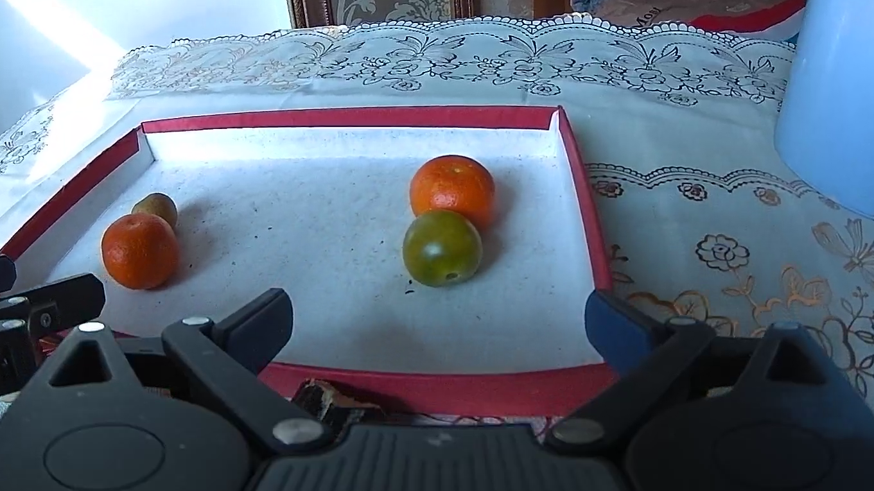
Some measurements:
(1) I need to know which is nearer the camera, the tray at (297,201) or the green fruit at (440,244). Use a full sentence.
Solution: In this photo, of the tray at (297,201) and the green fruit at (440,244), the one closer to the camera is the green fruit.
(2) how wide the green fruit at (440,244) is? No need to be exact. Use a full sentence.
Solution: The breadth of the green fruit at (440,244) is about 3 centimetres.
